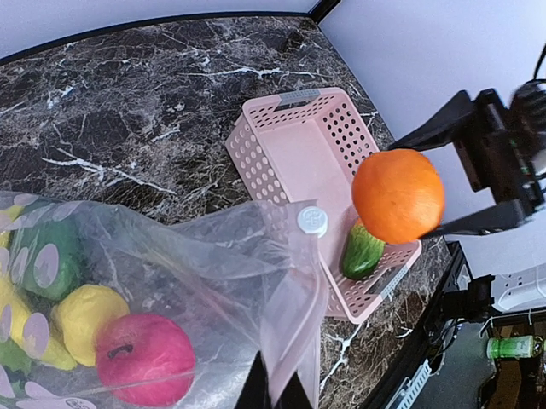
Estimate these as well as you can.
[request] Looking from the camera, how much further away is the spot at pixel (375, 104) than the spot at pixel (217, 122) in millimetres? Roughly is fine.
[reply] 293 millimetres
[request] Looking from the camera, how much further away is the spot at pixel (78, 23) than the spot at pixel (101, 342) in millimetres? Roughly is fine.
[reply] 120 millimetres
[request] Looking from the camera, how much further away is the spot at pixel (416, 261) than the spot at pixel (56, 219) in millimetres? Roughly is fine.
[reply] 288 millimetres
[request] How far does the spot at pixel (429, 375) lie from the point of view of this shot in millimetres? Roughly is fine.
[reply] 478 millimetres
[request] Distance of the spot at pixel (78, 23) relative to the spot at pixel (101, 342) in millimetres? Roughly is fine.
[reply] 427 millimetres
